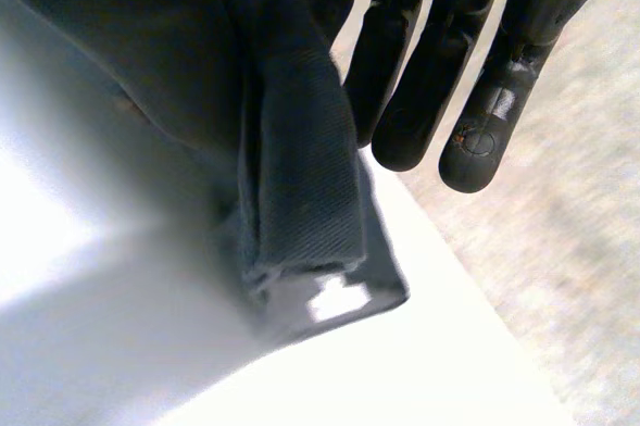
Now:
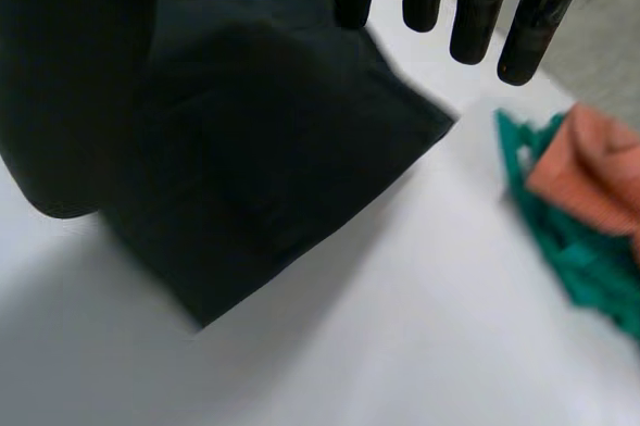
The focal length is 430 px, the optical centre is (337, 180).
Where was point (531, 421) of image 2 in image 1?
out of view
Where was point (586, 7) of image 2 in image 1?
[563, 285]
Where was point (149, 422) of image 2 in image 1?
out of view
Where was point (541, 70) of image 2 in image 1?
[509, 331]
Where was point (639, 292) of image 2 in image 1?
out of view
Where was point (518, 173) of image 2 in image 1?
out of view
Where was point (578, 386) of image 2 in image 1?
out of view
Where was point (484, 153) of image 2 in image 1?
out of view
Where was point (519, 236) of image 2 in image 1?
out of view
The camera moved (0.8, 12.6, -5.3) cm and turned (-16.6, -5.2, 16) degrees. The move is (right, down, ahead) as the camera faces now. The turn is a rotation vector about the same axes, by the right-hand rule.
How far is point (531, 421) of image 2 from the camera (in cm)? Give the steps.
Match in image 1: out of view, so can't triangulate
Estimated depth: about 21.1 cm
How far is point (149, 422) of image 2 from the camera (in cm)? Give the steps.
Match in image 1: out of view, so can't triangulate
Estimated depth: about 13.1 cm
